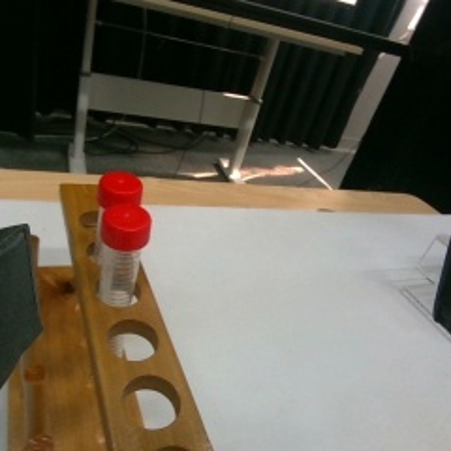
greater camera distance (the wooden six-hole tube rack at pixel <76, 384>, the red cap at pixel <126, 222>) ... The wooden six-hole tube rack
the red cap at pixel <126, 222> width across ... 1.9 cm
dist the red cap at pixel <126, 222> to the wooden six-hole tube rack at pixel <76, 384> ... 11.6 cm
